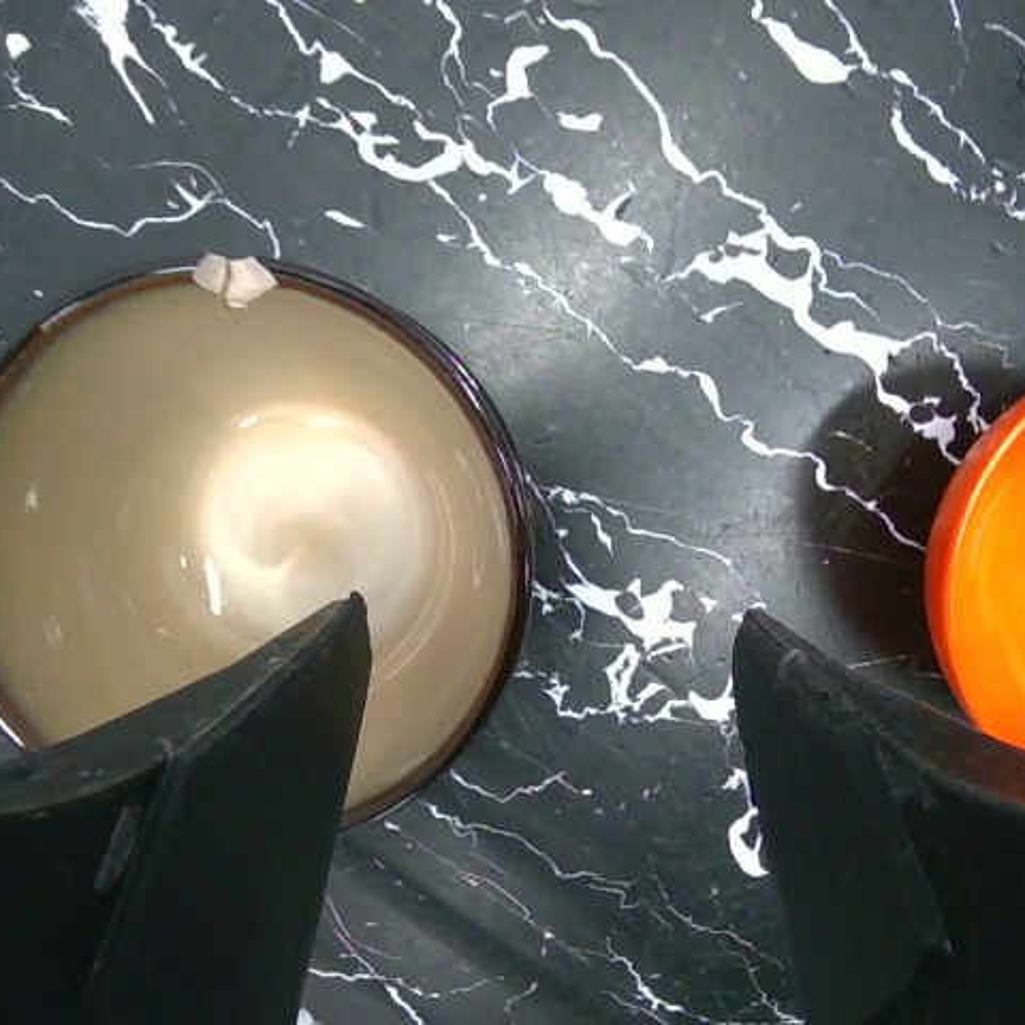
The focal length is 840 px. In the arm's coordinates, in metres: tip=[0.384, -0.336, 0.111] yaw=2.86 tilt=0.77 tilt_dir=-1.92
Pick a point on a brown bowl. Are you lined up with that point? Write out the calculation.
Brown bowl: pixel (231, 513)
Going straight down, the gripper lands at: (533, 553)
Gap right in the picture ≈ -0.071 m
Gap up in the picture ≈ 0.016 m
Picture right, in the arm's axes = (cos(yaw), sin(yaw)) = (cos(2.86), sin(2.86)) = (-0.961, 0.278)
Picture up, in the arm's axes = (-sin(yaw), cos(yaw)) = (-0.278, -0.961)
Move = gap right · picture right + gap up · picture up = -0.071 · (-0.961, 0.278) + 0.016 · (-0.278, -0.961) = (0.064, -0.035) m
Goal = tip + move = (0.384, -0.336) + (0.064, -0.035) = (0.448, -0.371) m
Distance to move = √(0.064² + (-0.035)²) = 0.073 m
Lined up (within 0.02 m)? 0.073 ≥ 0.02, so no
